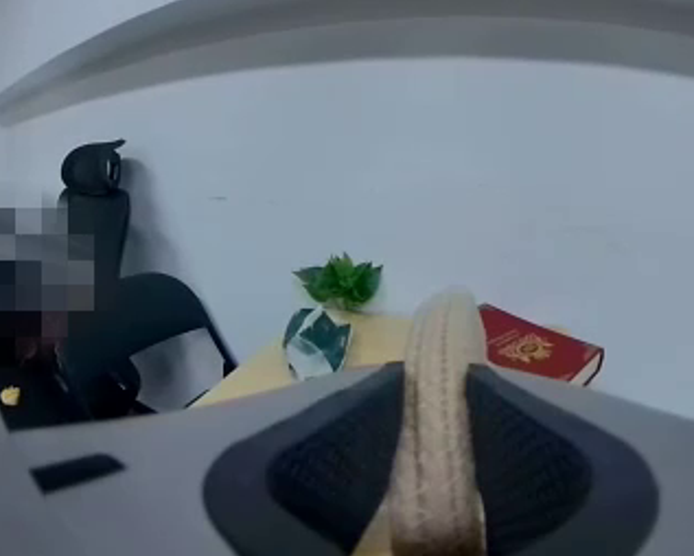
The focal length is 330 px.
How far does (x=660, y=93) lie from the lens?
1.348 feet

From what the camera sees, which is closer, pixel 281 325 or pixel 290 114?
pixel 290 114

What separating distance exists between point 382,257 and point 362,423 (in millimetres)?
702

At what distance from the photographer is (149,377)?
4.549 ft

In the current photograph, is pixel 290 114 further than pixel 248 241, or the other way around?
pixel 248 241

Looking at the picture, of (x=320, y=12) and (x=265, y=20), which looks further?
(x=265, y=20)

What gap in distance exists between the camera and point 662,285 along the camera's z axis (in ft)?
1.756

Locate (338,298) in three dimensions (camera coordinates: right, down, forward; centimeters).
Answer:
(-2.2, 5.1, 82.7)

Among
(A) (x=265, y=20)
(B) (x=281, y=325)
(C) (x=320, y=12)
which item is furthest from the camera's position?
(B) (x=281, y=325)

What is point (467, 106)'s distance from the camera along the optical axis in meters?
0.596

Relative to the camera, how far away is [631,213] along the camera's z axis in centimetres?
52.0

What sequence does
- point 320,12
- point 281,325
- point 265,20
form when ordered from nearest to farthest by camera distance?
point 320,12 < point 265,20 < point 281,325

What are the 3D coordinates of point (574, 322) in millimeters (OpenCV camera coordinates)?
(504, 124, 645)

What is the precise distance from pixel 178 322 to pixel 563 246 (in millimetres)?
1038

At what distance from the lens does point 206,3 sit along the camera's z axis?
66.8 cm

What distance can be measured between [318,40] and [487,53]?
41.0cm

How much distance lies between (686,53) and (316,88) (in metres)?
0.873

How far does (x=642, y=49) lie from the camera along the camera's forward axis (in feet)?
1.298

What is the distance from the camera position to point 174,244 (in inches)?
42.61

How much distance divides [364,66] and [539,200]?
19.72 inches

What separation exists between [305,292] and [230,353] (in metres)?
0.403

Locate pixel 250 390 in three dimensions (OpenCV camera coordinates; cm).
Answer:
(-16.5, 19.1, 57.8)

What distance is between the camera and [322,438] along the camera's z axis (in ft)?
0.261
